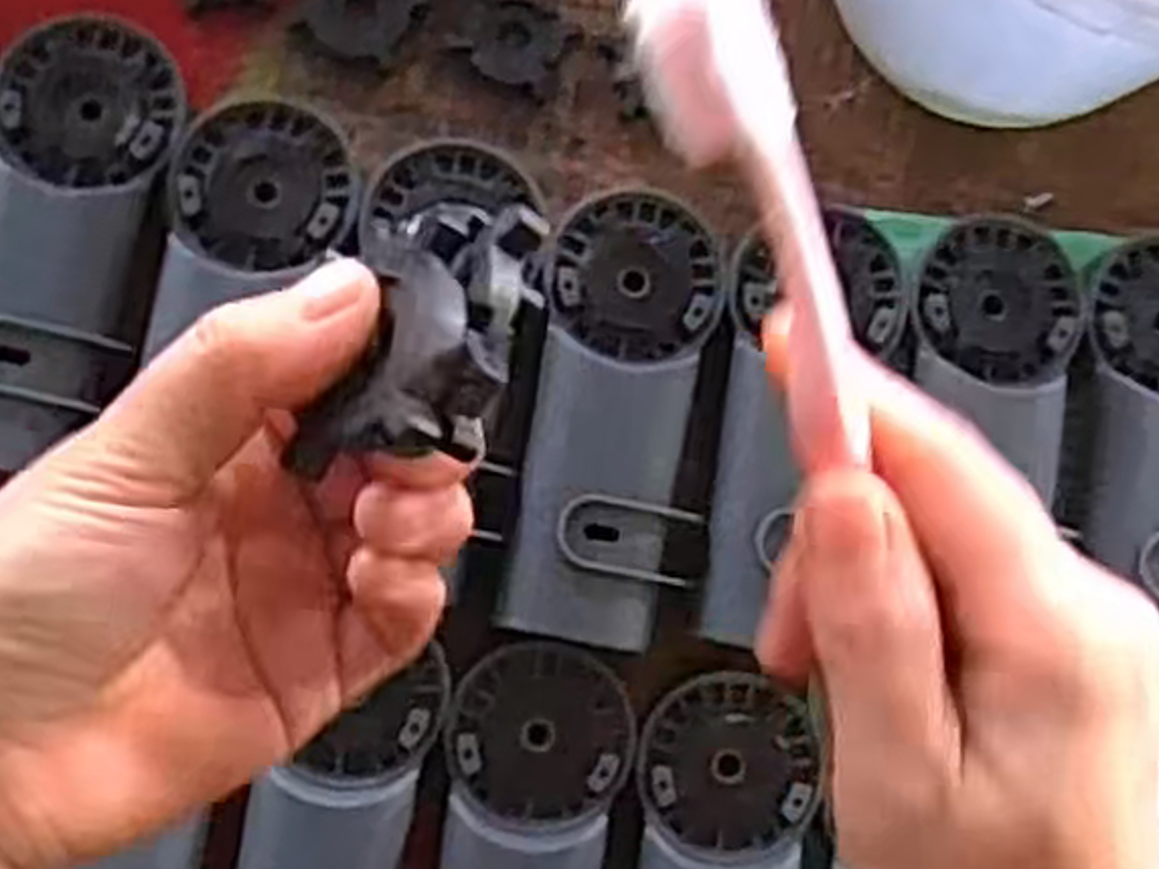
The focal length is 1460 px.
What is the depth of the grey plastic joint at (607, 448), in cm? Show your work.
Opposite edges: (653, 192), (565, 642)
Physical size ~ 16.2 cm
Size in pixels = sqrt((653 - 565)**2 + (642 - 192)**2) = 459 px
Distance from the camera = focal length * physical size / size in pixels = 1460 * 16.2 / 459 = 51.5 cm
